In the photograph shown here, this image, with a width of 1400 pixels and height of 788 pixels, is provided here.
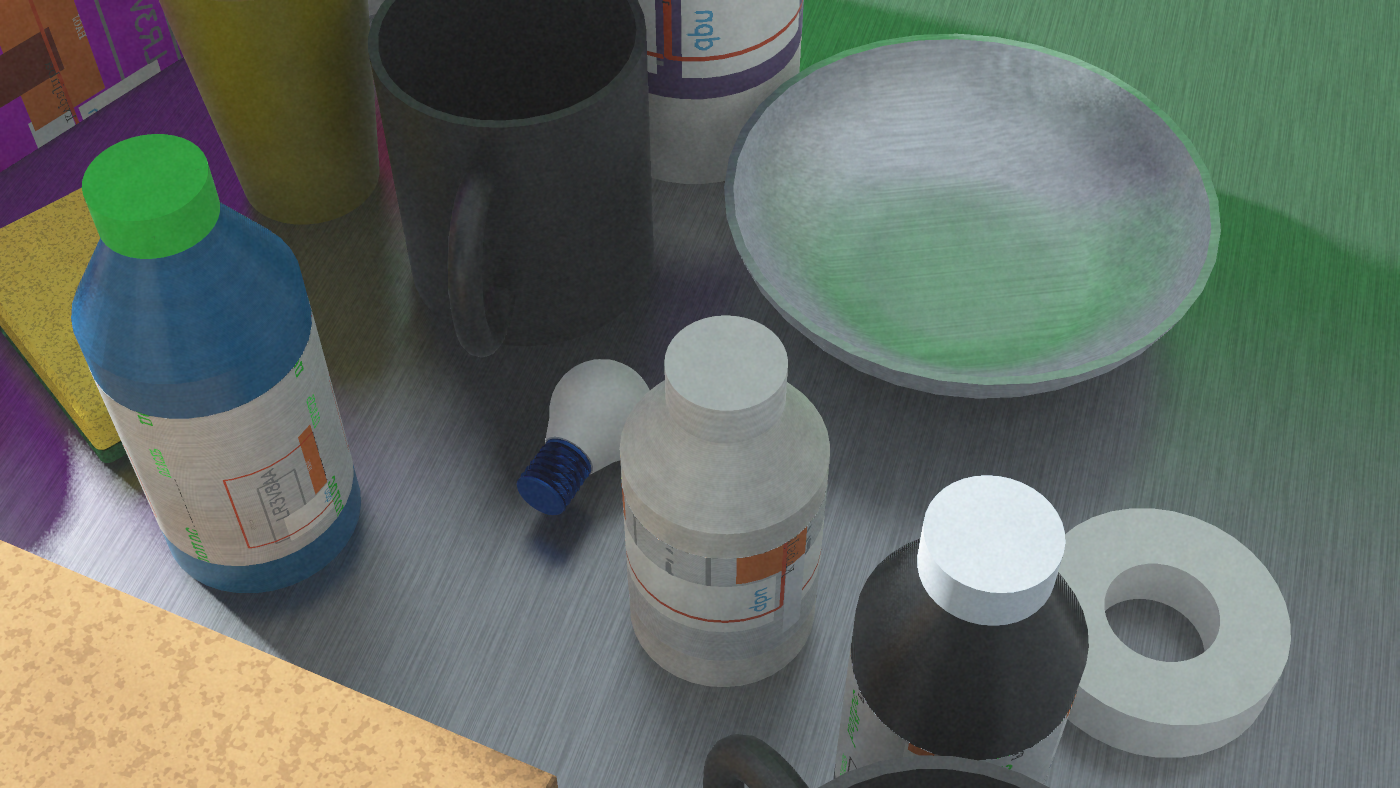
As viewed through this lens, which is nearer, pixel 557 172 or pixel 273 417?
pixel 273 417

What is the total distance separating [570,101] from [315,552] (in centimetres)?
18.1

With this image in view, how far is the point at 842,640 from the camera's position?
0.493 metres

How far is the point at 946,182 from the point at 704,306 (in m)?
0.102

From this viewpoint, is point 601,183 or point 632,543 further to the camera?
point 601,183

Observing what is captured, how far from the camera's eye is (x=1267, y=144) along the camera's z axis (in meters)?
0.623

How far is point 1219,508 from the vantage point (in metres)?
0.522

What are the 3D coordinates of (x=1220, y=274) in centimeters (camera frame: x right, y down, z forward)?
(17.8, -4.1, 58.2)

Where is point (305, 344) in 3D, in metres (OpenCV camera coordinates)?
(-0.105, -0.013, 0.452)

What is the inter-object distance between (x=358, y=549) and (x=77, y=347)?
0.111 m

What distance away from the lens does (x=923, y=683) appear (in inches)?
14.77

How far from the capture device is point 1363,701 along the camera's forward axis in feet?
1.577

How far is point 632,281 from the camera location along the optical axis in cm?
56.7

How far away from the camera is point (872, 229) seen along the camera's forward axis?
0.590 m

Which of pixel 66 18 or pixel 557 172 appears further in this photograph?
pixel 66 18

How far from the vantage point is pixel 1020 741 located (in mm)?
382

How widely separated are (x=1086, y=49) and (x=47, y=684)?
43.7cm
